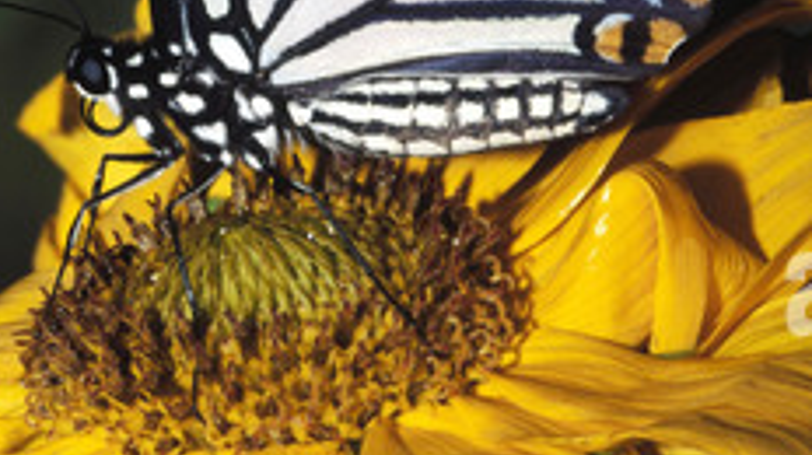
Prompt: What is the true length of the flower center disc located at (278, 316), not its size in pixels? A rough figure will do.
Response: 3 cm

